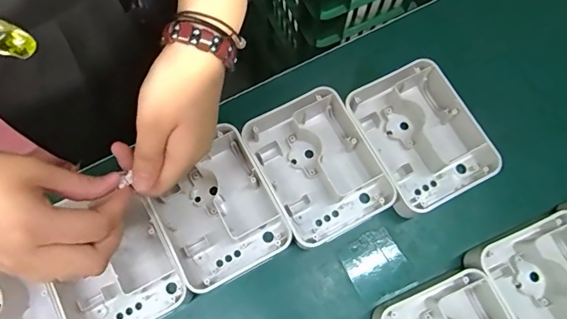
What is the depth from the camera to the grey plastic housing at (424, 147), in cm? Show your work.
Edge pixels: (391, 72), (454, 197)
Physical span across the line of sight ≈ 13.3 cm
Apparent span = √((454 - 391)² + (197 - 72)²) = 140 px
Focal length ≈ 420 px
Depth = focal length × physical span / apparent span = 420 × 13.3 / 140 = 39.9 cm
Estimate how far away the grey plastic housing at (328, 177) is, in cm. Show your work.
Edge pixels: (287, 102), (353, 227)
Physical span across the line of sight ≈ 13.1 cm
Apparent span = √((353 - 287)² + (227 - 102)²) = 141 px
Depth = focal length × physical span / apparent span = 420 × 13.1 / 141 = 39.0 cm
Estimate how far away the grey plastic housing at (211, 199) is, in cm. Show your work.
Edge pixels: (218, 126), (283, 250)
Physical span across the line of sight ≈ 12.8 cm
Apparent span = √((283 - 218)² + (250 - 126)²) = 140 px
Depth = focal length × physical span / apparent span = 420 × 12.8 / 140 = 38.4 cm
